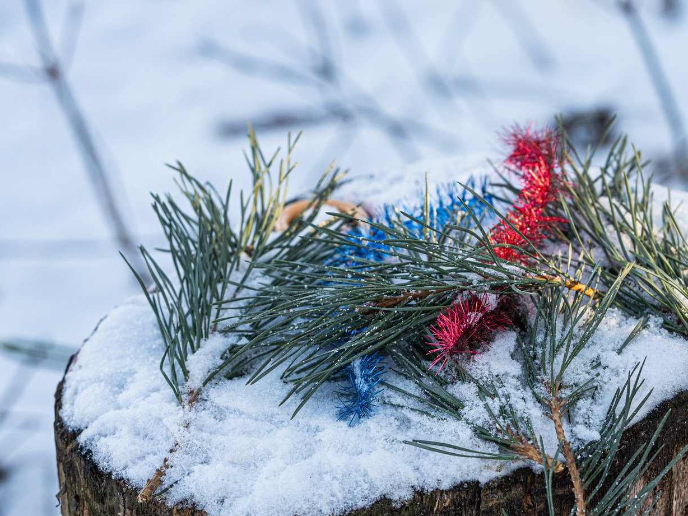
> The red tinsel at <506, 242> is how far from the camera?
Its depth is about 47.0 centimeters.
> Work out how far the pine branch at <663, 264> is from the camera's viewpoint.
Approximately 48.5 centimeters.
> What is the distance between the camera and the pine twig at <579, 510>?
40.3 centimeters from the camera.
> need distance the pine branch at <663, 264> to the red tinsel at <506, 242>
I'd say 6.6 centimeters.
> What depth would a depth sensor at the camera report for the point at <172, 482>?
Close to 44.1 centimeters.
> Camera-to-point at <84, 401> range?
Close to 48.5 centimeters.
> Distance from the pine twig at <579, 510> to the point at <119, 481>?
I'd say 17.4 centimeters.
